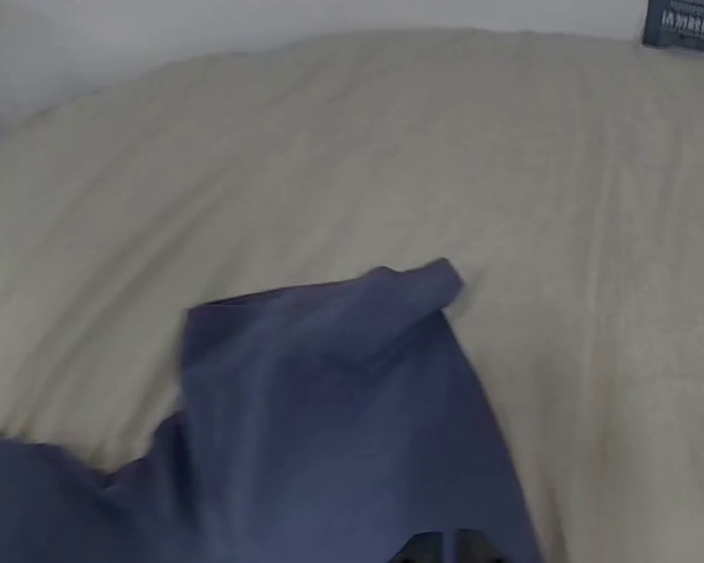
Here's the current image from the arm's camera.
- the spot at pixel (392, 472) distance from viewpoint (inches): 7.5
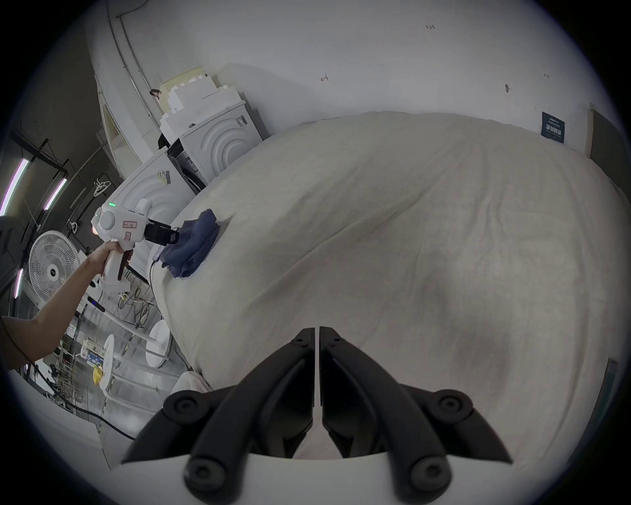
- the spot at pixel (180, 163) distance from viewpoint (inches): 34.5
